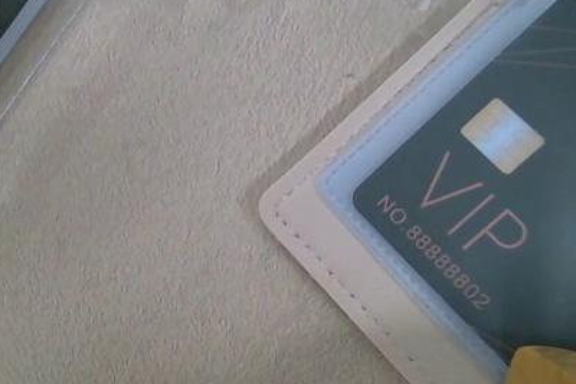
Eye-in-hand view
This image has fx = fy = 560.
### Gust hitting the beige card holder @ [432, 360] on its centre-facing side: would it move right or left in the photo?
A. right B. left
A. right

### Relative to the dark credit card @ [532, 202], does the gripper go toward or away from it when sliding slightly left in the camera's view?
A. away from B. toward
A. away from

